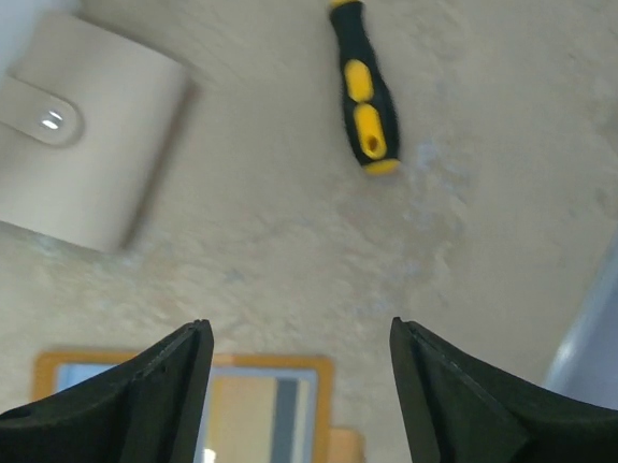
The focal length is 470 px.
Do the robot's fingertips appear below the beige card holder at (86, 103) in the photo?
yes
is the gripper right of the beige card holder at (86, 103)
yes
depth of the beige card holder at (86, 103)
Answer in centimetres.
approximately 22.7 cm
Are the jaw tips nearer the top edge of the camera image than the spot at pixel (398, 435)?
yes
